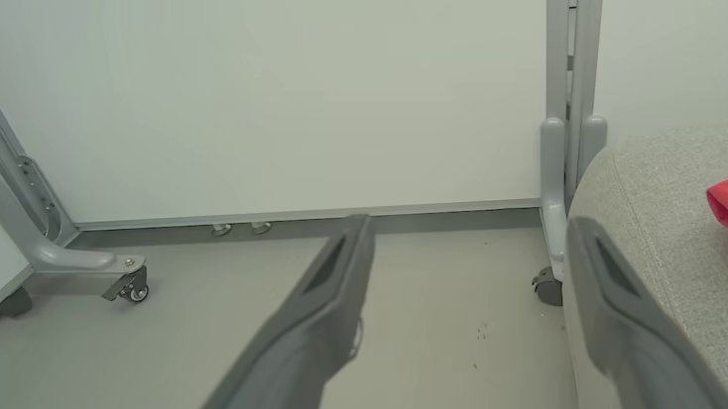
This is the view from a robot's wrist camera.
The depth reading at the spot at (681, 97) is 69 centimetres.
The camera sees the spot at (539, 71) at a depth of 72 centimetres.
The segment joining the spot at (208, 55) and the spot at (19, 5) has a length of 30 centimetres.
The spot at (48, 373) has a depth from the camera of 86 centimetres.
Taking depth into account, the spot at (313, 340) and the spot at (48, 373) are 95 centimetres apart.
